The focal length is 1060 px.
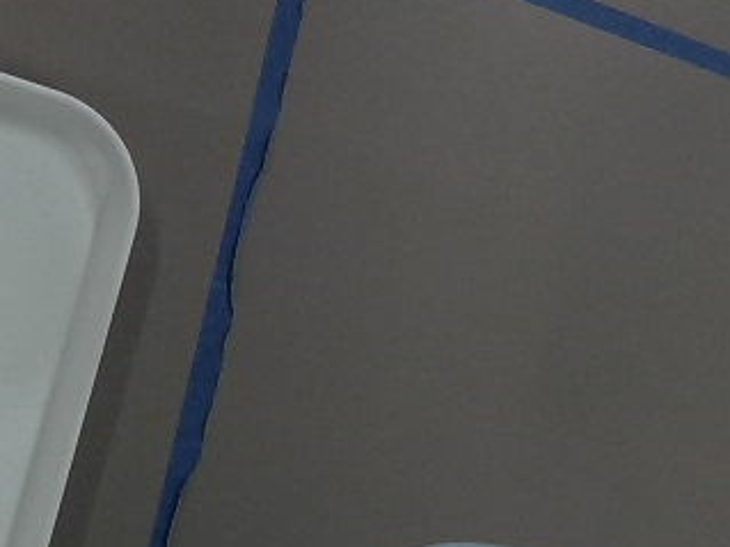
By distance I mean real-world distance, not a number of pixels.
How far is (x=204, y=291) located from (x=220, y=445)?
5.1 centimetres

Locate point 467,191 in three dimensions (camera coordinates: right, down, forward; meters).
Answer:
(0.037, -0.030, 0.390)

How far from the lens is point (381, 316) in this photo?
1.229 feet

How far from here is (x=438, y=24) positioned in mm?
387

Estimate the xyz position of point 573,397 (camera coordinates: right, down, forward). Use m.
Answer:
(0.076, 0.046, 0.405)

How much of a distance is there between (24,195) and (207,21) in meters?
0.086

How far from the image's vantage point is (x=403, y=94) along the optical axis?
0.381m

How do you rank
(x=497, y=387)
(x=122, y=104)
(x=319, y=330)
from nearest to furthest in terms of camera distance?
(x=122, y=104) → (x=319, y=330) → (x=497, y=387)

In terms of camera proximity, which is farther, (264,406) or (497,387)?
(497,387)

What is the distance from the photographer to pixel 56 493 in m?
0.320

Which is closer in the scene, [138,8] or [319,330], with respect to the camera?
[138,8]

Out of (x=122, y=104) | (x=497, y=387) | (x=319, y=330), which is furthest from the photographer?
(x=497, y=387)

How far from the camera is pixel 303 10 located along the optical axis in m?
0.366

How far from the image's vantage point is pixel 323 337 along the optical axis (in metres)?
0.365

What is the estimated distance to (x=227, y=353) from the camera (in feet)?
1.152

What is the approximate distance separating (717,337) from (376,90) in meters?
0.170

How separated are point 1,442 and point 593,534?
0.218m

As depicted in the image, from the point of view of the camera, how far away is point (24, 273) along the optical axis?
1.056 feet

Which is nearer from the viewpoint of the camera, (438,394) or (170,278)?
(170,278)

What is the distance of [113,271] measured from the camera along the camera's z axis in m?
0.329

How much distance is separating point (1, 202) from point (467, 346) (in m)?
0.171

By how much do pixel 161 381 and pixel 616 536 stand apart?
0.603 feet

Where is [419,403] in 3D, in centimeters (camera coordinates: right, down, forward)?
(1.9, 4.6, 37.9)
